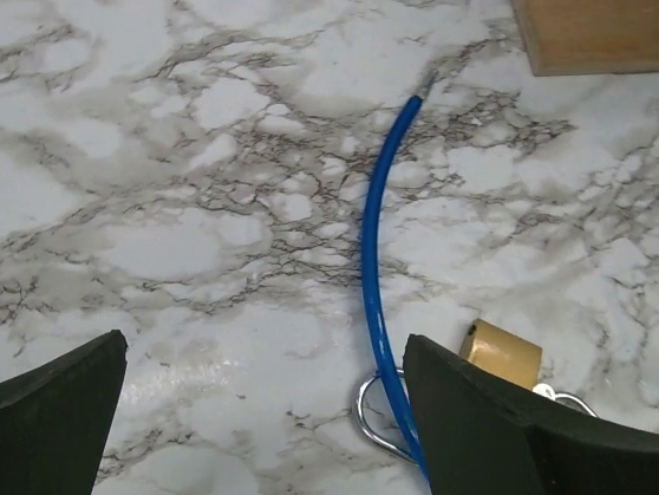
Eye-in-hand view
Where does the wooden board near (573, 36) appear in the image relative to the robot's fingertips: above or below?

above

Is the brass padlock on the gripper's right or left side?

right

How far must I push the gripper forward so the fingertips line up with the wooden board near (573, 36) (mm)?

344 millimetres

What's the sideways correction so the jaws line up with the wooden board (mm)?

259 millimetres right

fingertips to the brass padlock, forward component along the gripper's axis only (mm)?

86 millimetres

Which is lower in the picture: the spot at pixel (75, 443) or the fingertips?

the spot at pixel (75, 443)

